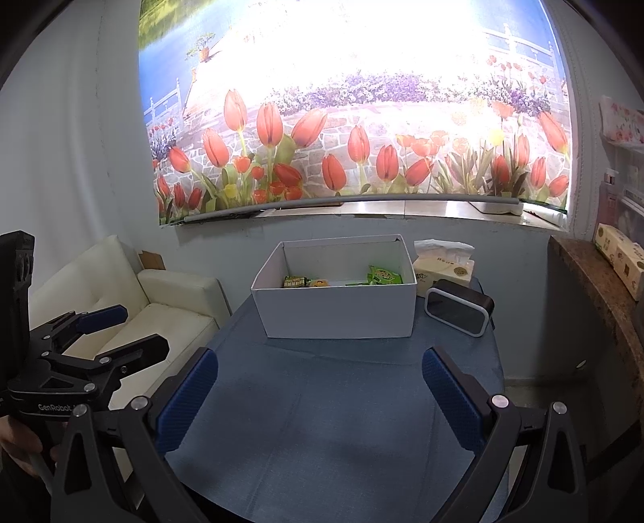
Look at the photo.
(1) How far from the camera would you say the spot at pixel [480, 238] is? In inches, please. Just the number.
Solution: 22.4
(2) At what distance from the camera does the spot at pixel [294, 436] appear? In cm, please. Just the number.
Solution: 29.8
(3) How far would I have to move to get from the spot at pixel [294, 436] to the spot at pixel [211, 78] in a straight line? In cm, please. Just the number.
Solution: 89.8
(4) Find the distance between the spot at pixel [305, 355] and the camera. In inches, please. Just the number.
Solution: 17.1
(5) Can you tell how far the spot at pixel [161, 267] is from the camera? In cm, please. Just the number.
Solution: 115.8
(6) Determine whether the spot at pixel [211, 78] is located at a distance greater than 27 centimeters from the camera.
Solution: yep
